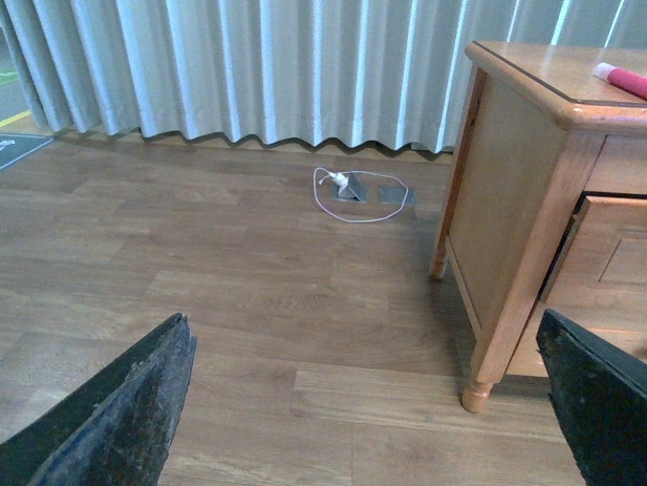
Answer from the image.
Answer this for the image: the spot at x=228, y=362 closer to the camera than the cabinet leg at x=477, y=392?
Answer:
no
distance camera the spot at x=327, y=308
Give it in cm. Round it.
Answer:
roughly 91cm
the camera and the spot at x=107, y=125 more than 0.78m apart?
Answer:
yes
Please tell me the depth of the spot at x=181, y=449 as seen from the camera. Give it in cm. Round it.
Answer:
roughly 63cm
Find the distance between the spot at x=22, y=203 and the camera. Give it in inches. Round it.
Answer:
roughly 49in
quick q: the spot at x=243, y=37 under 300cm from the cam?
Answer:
yes
